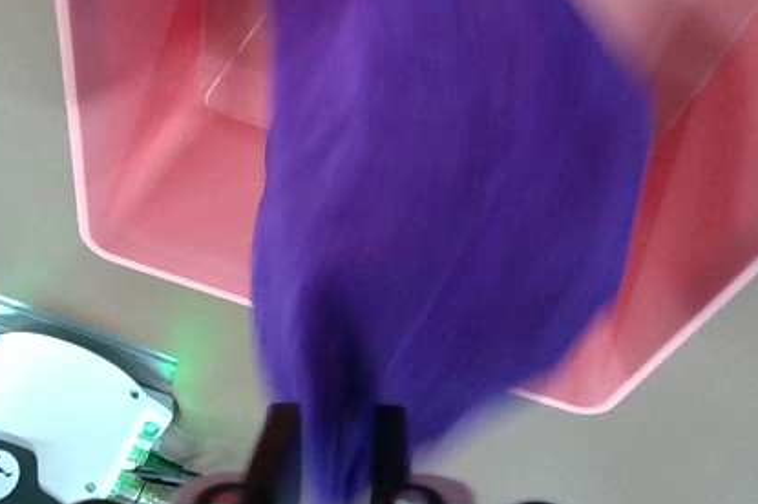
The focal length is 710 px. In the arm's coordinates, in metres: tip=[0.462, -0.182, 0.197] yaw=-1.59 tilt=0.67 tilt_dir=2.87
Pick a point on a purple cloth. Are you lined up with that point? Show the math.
Purple cloth: at (439, 154)
Spot straight below the gripper: (341, 448)
Gap right in the image ≈ 0.010 m
Gap up in the image ≈ 0.004 m
Image right, in the arm's axes = (cos(yaw), sin(yaw)) = (cos(-1.59), sin(-1.59)) = (-0.019, -1.000)
Image up, in the arm's axes = (-sin(yaw), cos(yaw)) = (1.000, -0.019)
Move = gap right · image right + gap up · image up = 0.010 · (-0.019, -1.000) + 0.004 · (1.000, -0.019) = (0.004, -0.010) m
Goal = tip + move = (0.462, -0.182) + (0.004, -0.010) = (0.466, -0.192) m
Distance to move = √(0.004² + (-0.010)²) = 0.011 m
Lined up (within 0.02 m)? 0.011 < 0.02, so yes
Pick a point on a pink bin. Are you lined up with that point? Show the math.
Pink bin: at (148, 24)
Spot straight below the gripper: (341, 448)
Gap right in the image ≈ -0.112 m
Gap up in the image ≈ 0.012 m
Image right, in the arm's axes = (cos(yaw), sin(yaw)) = (cos(-1.59), sin(-1.59)) = (-0.019, -1.000)
Image up, in the arm's axes = (-sin(yaw), cos(yaw)) = (1.000, -0.019)
Move = gap right · image right + gap up · image up = -0.112 · (-0.019, -1.000) + 0.012 · (1.000, -0.019) = (0.014, 0.112) m
Goal = tip + move = (0.462, -0.182) + (0.014, 0.112) = (0.476, -0.070) m
Distance to move = √(0.014² + 0.112²) = 0.113 m
Lined up (within 0.02 m)? 0.113 ≥ 0.02, so no
